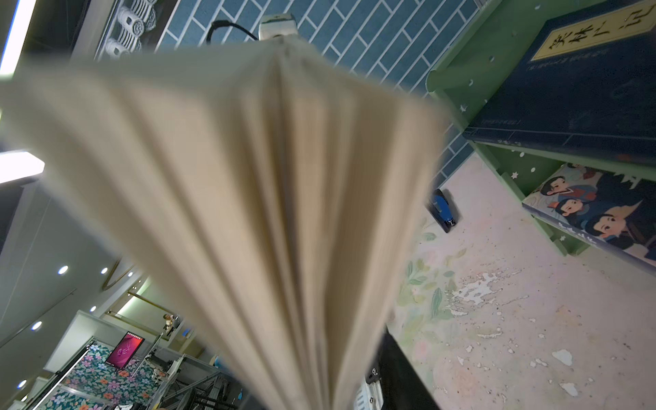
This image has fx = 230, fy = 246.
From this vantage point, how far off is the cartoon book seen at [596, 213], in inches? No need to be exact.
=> Approximately 10 inches.
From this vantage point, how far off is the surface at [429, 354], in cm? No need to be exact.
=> Around 46 centimeters.
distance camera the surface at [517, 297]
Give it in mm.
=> Roughly 396 millimeters.
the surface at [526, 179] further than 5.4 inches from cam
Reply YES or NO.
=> YES
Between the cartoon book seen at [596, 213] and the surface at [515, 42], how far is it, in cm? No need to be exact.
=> ~19 centimeters
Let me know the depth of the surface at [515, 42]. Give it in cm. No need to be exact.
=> Its depth is about 26 centimeters.
